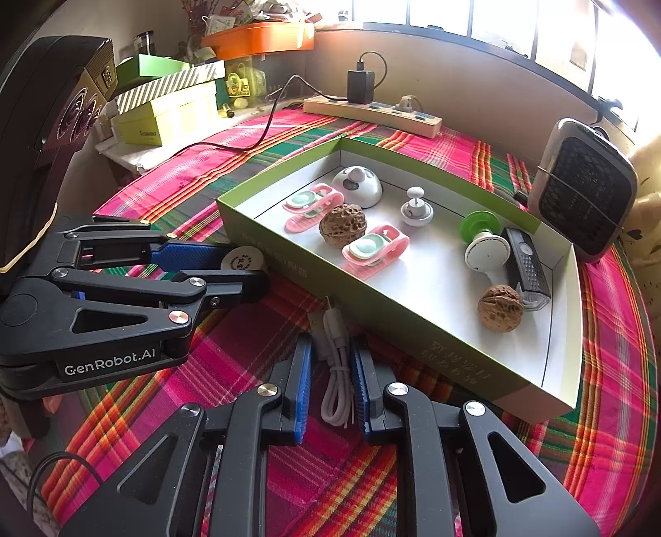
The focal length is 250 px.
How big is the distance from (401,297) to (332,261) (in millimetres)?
49

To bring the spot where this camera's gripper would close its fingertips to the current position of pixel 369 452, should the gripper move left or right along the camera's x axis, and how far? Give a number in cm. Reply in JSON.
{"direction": "right", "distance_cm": 1.7}

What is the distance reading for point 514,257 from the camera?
0.143m

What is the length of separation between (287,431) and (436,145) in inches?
15.32

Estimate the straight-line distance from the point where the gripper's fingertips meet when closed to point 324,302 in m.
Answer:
0.025

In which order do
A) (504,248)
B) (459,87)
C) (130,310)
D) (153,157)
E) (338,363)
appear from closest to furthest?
(130,310) < (338,363) < (504,248) < (153,157) < (459,87)

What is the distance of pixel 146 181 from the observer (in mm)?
256

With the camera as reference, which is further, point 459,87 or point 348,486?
point 459,87

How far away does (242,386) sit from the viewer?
4.44 inches

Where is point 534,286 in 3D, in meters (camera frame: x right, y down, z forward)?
(0.130, 0.006, 0.122)

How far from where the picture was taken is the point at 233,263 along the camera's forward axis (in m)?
0.139

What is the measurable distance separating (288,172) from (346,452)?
0.194 meters

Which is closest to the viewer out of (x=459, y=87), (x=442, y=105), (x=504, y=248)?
(x=504, y=248)

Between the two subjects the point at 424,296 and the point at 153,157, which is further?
the point at 153,157

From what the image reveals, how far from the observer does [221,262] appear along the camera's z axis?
0.479ft

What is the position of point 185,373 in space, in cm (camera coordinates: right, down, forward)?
(-7.7, 5.2, 11.4)

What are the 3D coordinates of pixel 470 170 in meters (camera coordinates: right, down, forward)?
(0.182, -0.136, 0.269)

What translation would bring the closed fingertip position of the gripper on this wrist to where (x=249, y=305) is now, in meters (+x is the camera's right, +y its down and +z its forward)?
(-0.047, -0.020, 0.013)

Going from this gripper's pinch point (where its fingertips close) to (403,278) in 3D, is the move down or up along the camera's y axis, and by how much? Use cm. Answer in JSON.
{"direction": "up", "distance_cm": 3.6}

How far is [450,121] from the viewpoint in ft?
1.370

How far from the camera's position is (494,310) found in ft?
0.388

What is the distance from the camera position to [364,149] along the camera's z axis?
0.708ft

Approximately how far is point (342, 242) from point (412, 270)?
0.049 meters

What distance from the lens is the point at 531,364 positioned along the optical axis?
112 mm

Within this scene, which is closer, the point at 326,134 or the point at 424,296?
the point at 424,296

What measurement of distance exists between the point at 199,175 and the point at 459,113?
496mm

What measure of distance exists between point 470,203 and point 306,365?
0.600ft
